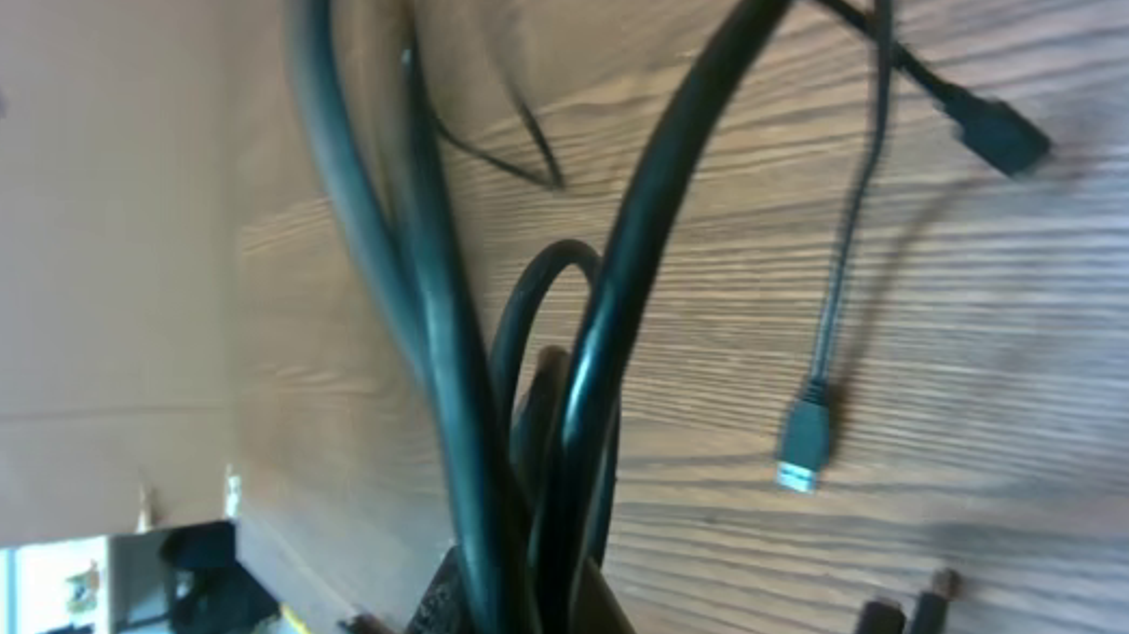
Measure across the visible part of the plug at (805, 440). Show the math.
True span: about 4.1 cm
Opposite edges: (799, 491), (813, 382)
Span in pixels = sqrt((813 - 799)^2 + (491 - 382)^2) = 110 px
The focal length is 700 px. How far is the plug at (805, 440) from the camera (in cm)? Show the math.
Distance = focal length * true span / span in pixels = 700 * 4.1 / 110 = 26.1 cm
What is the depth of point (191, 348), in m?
0.888
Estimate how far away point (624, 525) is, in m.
0.334
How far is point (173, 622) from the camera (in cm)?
323.2
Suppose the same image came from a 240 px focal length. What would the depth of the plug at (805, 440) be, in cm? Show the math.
Distance = focal length * true span / span in pixels = 240 * 4.1 / 110 = 8.9 cm
